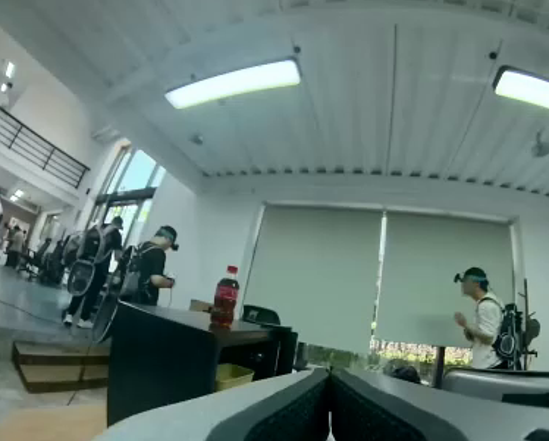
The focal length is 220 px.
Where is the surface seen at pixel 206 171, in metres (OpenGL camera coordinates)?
(-1.083, 0.785, -3.564)

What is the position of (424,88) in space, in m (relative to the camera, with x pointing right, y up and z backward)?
(1.127, 1.107, -1.423)

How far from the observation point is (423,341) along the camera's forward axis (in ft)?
6.18

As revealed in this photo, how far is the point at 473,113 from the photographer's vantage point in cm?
139.1

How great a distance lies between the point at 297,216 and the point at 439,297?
2.09 m

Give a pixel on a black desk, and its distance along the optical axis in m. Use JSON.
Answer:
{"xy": [175, 360], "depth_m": 0.418}

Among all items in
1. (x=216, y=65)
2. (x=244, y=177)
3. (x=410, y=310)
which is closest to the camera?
(x=216, y=65)

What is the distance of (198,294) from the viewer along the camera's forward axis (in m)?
2.89

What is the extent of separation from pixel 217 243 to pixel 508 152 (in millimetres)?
3669

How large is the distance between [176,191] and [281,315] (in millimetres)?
2747

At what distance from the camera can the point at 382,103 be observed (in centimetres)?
171.3

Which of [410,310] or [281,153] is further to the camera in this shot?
[281,153]

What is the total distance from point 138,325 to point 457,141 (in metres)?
2.67

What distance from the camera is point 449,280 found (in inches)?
79.48

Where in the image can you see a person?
(483,315)

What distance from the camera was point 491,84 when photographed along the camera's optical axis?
3.584 feet

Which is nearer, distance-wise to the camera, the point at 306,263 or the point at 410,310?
the point at 410,310

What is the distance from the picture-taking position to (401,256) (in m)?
2.34

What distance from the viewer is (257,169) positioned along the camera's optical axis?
3.23m

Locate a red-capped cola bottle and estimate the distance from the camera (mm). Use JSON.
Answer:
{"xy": [226, 297], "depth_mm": 549}
